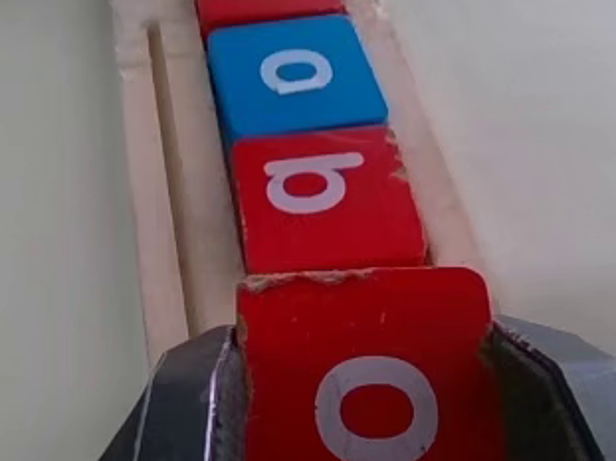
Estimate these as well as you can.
### Width across the blue letter block at x=294, y=76, please. (in cm)
Maybe 3.2 cm.

### Depth estimate for the blue letter block at x=294, y=76, please. (in cm)
Looks like 15.6 cm.

